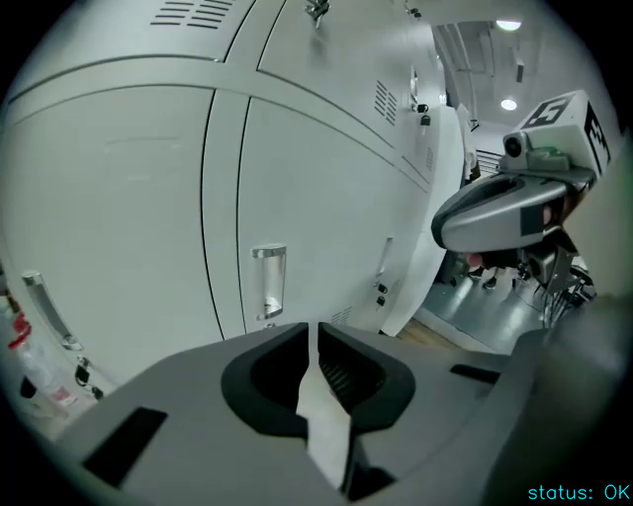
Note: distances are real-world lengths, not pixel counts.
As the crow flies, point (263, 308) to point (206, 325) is 7.9 cm.
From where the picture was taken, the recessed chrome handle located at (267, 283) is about 19.0 cm away.
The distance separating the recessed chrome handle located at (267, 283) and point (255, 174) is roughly 13.2 cm.
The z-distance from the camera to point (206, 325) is 15.6 cm.
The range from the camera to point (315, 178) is 17.6 cm.
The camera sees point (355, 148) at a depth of 19.3 cm.
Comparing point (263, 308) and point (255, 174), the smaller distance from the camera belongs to point (255, 174).
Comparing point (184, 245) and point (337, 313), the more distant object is point (337, 313).
